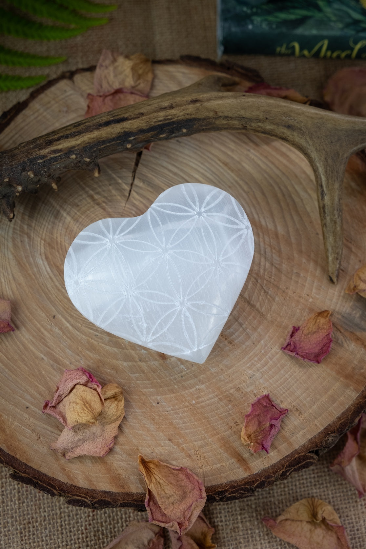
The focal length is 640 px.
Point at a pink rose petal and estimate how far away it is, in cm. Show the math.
Position in the image: (172, 495)
Edge pixels: (141, 456), (191, 526)
Size in the image = √((191 − 141)² + (526 − 456)²) = 86 px
Physical size ≈ 3.5 cm
Distance = focal length × physical size / size in the image = 640 × 3.5 / 86 = 26.0 cm
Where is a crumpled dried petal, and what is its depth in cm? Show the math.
Position in the image: (86, 414)
Edge pixels: (83, 368), (87, 454)
Size in the image = √((87 − 83)² + (454 − 368)²) = 86 px
Physical size ≈ 3.5 cm
Distance = focal length × physical size / size in the image = 640 × 3.5 / 86 = 26.0 cm
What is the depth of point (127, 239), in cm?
25.9
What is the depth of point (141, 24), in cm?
34.3
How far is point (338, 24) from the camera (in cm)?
29.9
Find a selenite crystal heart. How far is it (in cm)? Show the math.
Position in the image: (165, 270)
Edge pixels: (77, 308), (252, 232)
Size in the image = √((252 − 77)² + (308 − 232)²) = 191 px
Physical size ≈ 7.7 cm
Distance = focal length × physical size / size in the image = 640 × 7.7 / 191 = 25.8 cm
